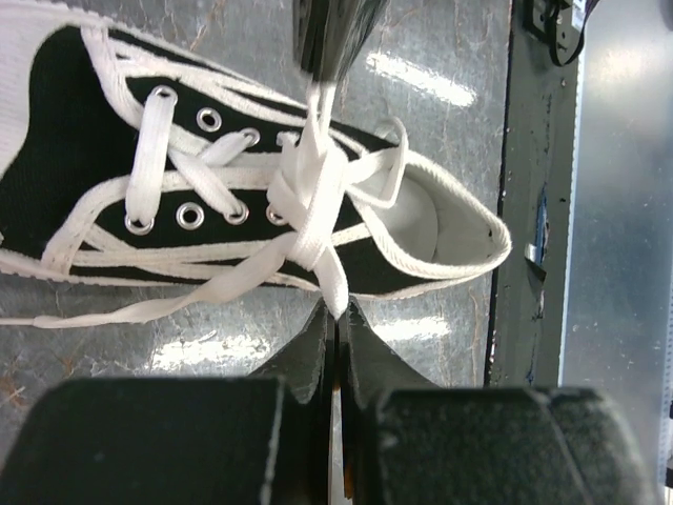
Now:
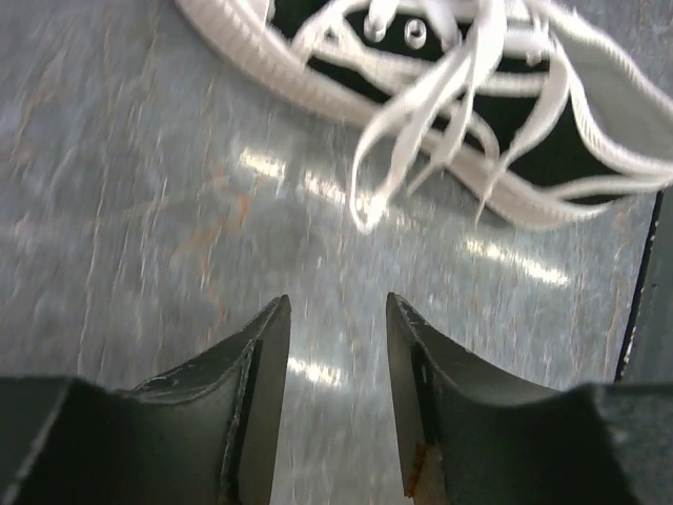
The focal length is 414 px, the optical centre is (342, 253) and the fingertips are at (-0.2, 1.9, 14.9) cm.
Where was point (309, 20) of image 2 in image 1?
[54, 238]
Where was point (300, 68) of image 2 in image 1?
[64, 276]
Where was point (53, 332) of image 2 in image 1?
out of view
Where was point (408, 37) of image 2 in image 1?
[183, 222]
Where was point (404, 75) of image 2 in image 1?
[192, 262]
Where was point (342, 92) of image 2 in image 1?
[129, 281]
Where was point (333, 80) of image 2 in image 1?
[112, 277]
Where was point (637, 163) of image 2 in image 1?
[452, 272]
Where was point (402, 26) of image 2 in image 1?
[172, 214]
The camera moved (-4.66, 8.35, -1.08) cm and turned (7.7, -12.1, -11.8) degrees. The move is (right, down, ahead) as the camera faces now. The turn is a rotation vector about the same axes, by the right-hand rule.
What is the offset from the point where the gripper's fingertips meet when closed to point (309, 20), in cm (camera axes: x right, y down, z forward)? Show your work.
Same point in image 1: (54, 238)
Lens distortion: small
Without the rotation = (54, 238) rotated by (-7.7, 12.1, 11.8) degrees = (172, 248)
Shift in y = 248 - 20 = 228 px
Pixels from centre = 248 - 253 = -5 px
Depth = (focal length * move down - pixels from centre * move ahead) / shift = (414 * 8.35 - (-5) * (-1.08)) / 228 = (3456.9 - 5.4) / 228 = 3451.5 / 228 = 15.1 cm
Right of the camera = (x - centre x) * depth / focal length = (309 - 342) * 15.1 / 414 = -1.2 cm
Down from the camera = (y - centre y) * depth / focal length = (20 - 253) * 15.1 / 414 = -8.5 cm
From the fingertips = (right, down, depth) - fingertips = (-1.2, -8.5, 15.1) - (-0.2, 1.9, 14.9) = (-1.0, -10.4, 0.2) cm
Between the fingers? no
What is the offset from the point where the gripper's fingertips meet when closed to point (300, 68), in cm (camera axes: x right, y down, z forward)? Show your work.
Same point in image 1: (64, 276)
Lens distortion: small
Without the rotation = (64, 276) rotated by (-7.7, 12.1, 11.8) degrees = (170, 283)
Shift in y = 283 - 68 = 215 px
Pixels from centre = 283 - 253 = 30 px
Depth = (focal length * move down - pixels from centre * move ahead) / shift = (414 * 8.35 - 30 * (-1.08)) / 215 = (3456.9 - (-32.4)) / 215 = 3489.3 / 215 = 16.2 cm
Right of the camera = (x - centre x) * depth / focal length = (300 - 342) * 16.2 / 414 = -1.6 cm
Down from the camera = (y - centre y) * depth / focal length = (68 - 253) * 16.2 / 414 = -7.2 cm
From the fingertips = (right, down, depth) - fingertips = (-1.6, -7.2, 16.2) - (-0.2, 1.9, 14.9) = (-1.4, -9.1, 1.3) cm
Between the fingers? no
